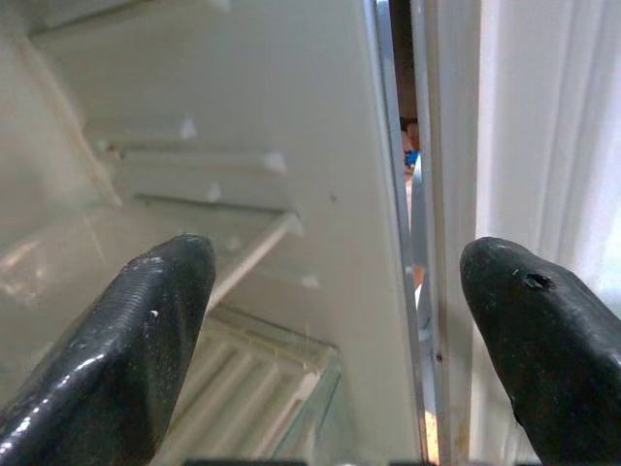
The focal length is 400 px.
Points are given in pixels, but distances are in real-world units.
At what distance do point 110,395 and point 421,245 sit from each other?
262mm

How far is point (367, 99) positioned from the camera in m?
0.240

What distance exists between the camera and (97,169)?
43.2cm

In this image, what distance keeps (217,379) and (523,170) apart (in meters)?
0.337

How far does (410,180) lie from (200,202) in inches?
8.32

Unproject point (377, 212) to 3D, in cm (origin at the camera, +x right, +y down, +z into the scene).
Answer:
(4.7, -1.6, 29.1)

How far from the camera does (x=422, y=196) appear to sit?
26.5 cm

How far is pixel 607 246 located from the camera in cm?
22.0

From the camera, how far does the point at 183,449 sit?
33.6 cm

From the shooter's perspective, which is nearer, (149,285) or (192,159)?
(149,285)

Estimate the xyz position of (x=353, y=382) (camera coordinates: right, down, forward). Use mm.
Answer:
(46, 174, 454)

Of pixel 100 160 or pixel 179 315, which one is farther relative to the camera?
pixel 100 160

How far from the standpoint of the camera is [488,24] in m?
0.174

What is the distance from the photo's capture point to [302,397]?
1.270 feet

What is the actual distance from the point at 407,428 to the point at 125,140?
44.9cm

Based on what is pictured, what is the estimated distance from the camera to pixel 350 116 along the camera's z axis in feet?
0.826

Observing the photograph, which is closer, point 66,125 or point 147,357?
point 147,357
